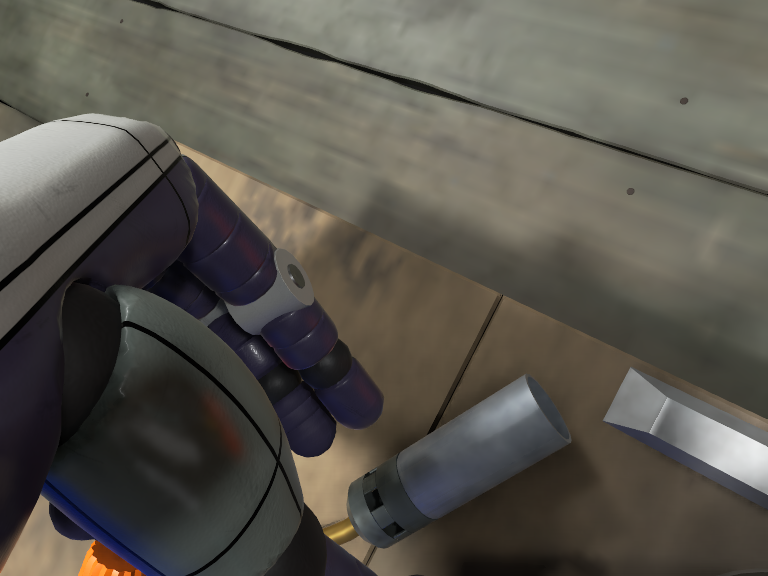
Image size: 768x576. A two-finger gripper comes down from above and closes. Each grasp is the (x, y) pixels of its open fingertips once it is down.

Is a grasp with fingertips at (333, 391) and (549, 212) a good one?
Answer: No

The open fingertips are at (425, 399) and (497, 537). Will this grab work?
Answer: Yes

